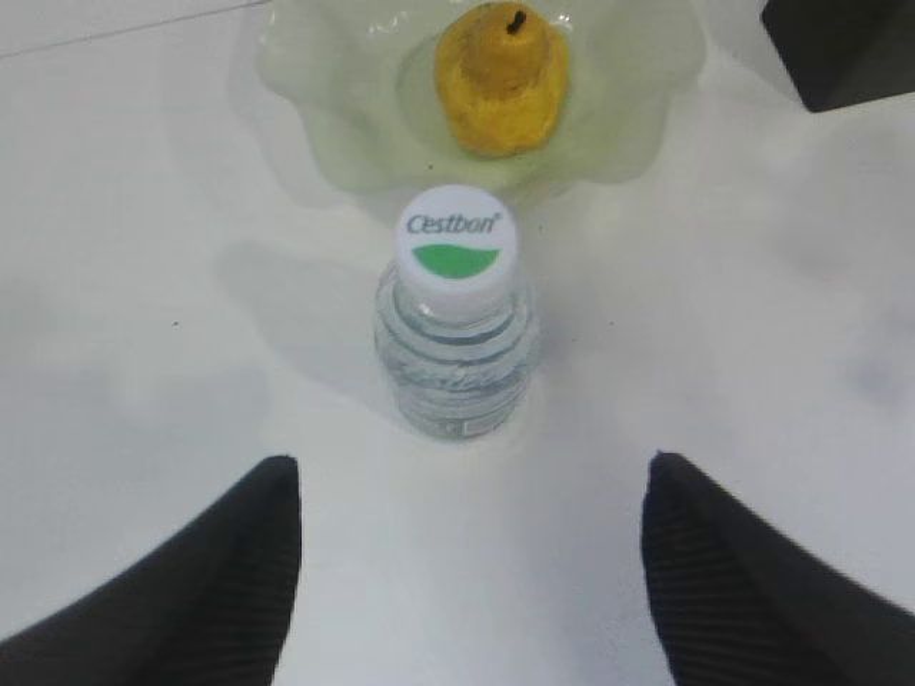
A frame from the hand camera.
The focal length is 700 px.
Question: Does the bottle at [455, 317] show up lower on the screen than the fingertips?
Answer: no

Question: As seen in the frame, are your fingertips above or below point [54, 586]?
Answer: above

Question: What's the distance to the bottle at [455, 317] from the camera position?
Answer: 18.3 centimeters

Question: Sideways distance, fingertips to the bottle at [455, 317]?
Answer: 0.3 centimeters left

